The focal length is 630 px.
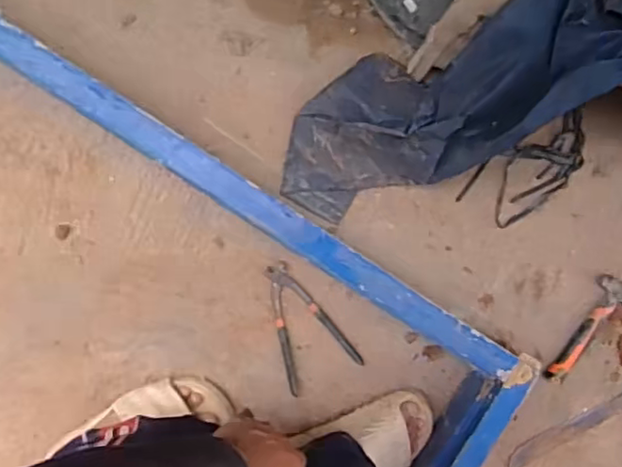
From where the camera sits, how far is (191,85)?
1035mm

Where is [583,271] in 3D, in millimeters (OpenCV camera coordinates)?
(471, 65, 1045)

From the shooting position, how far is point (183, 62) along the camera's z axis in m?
1.034

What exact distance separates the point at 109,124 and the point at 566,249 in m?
0.738

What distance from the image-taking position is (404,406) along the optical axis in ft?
3.365

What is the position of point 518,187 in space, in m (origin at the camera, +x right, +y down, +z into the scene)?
(0.348, -0.075, 1.036)

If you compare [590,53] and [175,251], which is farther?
[175,251]

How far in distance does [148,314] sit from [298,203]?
0.304m

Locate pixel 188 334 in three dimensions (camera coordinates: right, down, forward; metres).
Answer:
(-0.198, 0.169, 1.056)

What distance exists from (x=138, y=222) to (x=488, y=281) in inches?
22.92

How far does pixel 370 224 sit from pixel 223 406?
383 millimetres

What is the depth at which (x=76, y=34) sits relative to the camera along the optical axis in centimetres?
103.4

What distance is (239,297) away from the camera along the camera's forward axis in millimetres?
1051

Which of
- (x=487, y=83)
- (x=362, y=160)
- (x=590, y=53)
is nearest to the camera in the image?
(x=590, y=53)

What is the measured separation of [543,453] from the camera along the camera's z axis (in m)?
1.056

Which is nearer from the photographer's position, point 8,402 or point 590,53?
point 590,53

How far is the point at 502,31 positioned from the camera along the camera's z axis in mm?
845

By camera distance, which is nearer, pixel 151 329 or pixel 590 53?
pixel 590 53

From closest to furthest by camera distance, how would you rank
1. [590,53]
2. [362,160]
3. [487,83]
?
[590,53] < [487,83] < [362,160]

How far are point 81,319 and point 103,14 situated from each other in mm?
470

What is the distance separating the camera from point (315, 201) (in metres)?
1.038

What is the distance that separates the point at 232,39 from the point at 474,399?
2.222 feet

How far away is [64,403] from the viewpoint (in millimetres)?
1045
